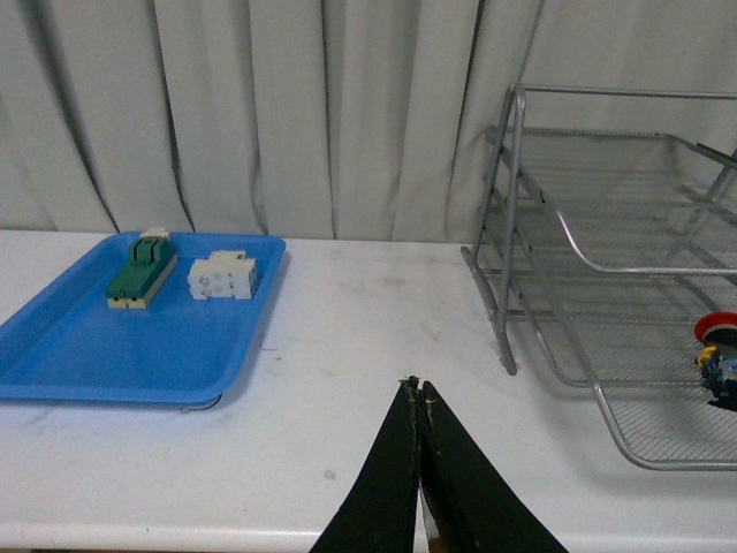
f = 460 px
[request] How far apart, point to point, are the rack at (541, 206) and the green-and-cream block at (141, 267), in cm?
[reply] 50
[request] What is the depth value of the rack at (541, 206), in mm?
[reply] 429
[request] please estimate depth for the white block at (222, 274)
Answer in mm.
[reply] 584
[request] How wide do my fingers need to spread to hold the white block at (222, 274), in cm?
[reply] 8
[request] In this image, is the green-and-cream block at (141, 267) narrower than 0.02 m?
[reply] no
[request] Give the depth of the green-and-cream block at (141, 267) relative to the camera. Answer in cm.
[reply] 60
